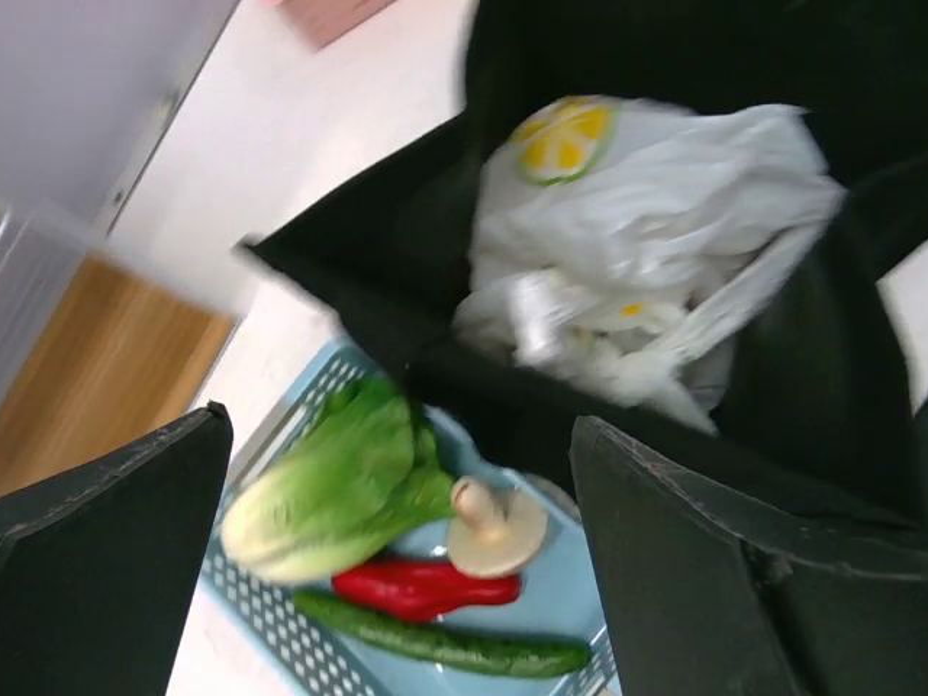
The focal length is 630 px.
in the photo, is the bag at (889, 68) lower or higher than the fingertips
Higher
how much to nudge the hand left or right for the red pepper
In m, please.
right by 0.002
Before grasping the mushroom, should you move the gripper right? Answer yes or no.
Yes
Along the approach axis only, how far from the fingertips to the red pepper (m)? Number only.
0.075
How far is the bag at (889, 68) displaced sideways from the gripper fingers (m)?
right by 0.210
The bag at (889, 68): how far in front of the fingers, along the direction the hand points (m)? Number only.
0.191
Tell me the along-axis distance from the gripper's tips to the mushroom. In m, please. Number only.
0.101
